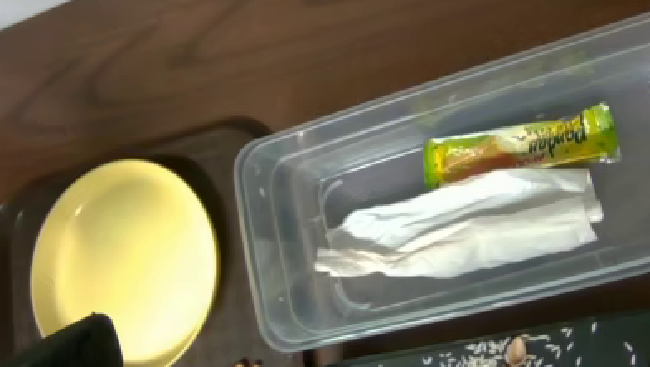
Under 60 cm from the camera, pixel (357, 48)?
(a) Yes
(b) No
a

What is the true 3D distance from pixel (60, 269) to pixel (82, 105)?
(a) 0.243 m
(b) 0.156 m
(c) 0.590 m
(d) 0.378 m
b

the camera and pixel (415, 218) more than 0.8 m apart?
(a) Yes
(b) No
b

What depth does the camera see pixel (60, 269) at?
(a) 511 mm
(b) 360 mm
a

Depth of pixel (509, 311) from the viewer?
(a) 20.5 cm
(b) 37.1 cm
b

